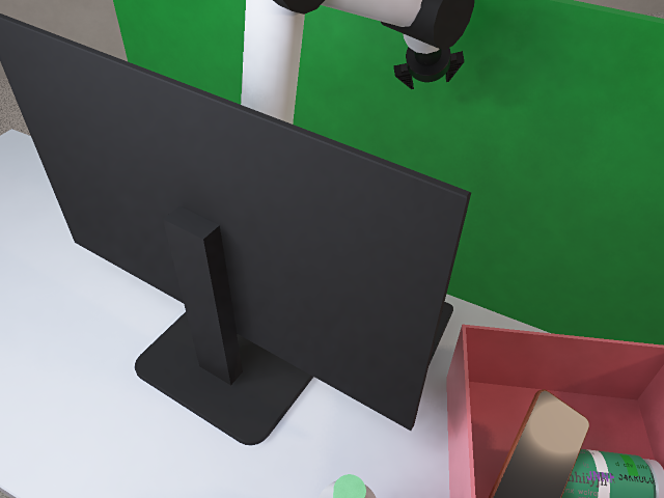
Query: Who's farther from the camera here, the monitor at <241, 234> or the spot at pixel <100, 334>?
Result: The spot at pixel <100, 334>.
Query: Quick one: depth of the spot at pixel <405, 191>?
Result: Roughly 0.429 meters.
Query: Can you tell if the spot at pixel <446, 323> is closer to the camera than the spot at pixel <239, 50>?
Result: Yes.
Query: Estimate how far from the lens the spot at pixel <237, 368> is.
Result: Roughly 0.765 meters.
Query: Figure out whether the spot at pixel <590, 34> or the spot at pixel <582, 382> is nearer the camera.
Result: The spot at pixel <582, 382>.
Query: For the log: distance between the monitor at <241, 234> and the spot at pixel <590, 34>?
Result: Roughly 0.678 meters.
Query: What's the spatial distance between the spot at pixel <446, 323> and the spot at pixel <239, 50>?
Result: Roughly 0.770 meters.
